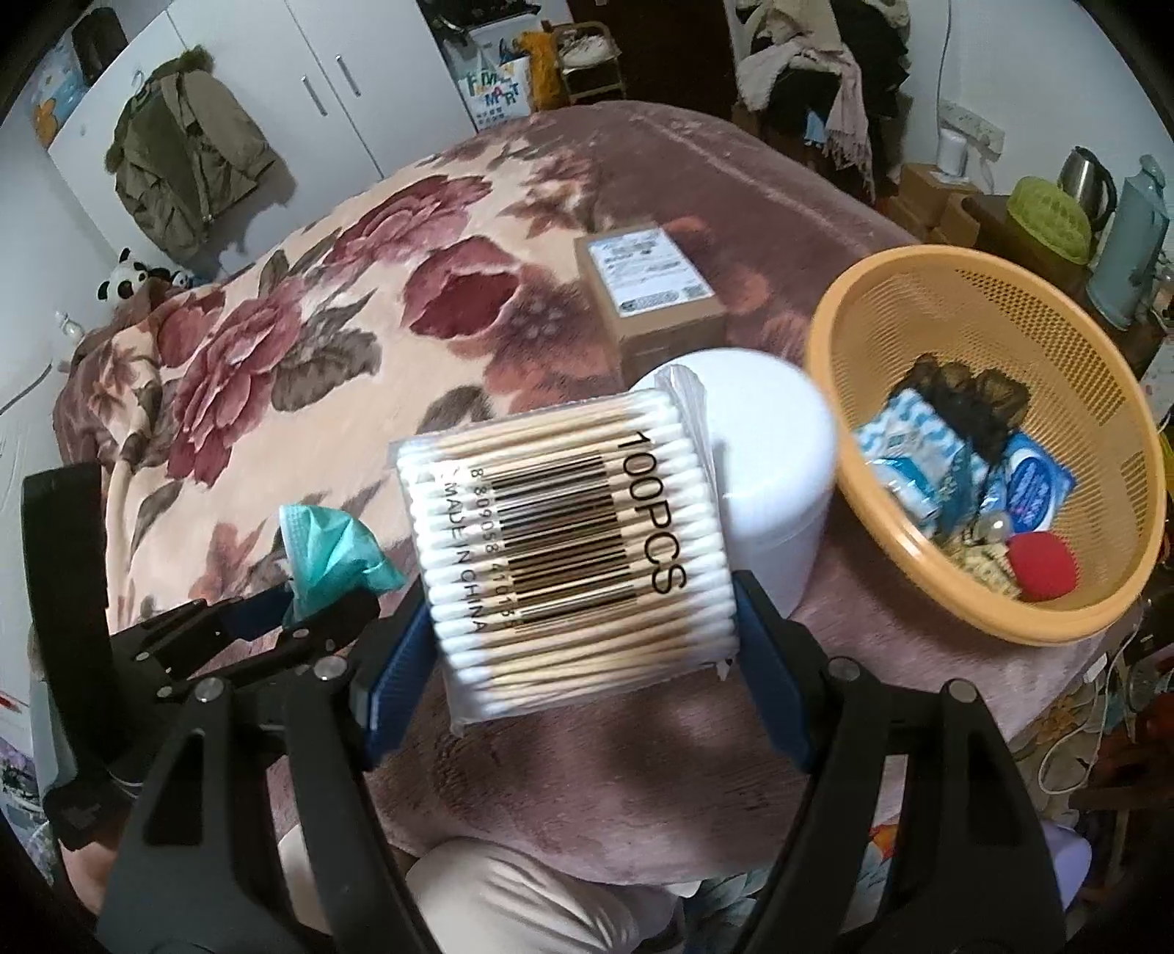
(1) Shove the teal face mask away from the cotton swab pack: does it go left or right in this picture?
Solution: Left
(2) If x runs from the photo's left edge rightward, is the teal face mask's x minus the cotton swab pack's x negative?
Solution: Yes
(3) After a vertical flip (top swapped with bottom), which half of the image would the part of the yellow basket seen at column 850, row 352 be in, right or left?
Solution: Right
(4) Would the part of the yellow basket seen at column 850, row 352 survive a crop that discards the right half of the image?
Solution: No
